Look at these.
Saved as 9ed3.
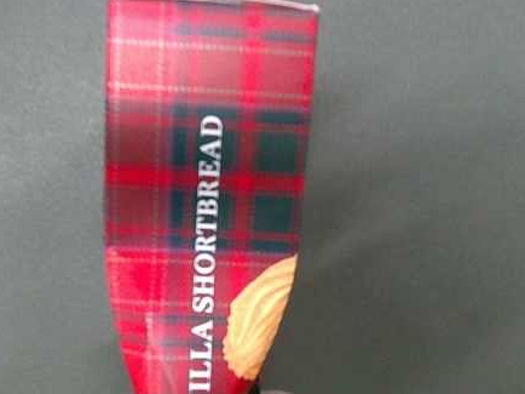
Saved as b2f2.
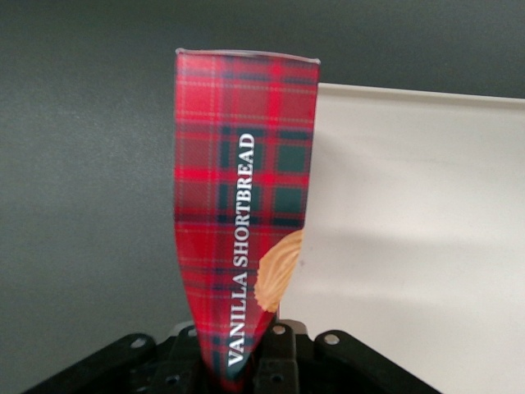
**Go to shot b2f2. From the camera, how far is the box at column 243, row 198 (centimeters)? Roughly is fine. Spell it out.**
Nine centimetres.

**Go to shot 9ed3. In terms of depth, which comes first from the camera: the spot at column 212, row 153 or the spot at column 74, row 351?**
The spot at column 212, row 153.

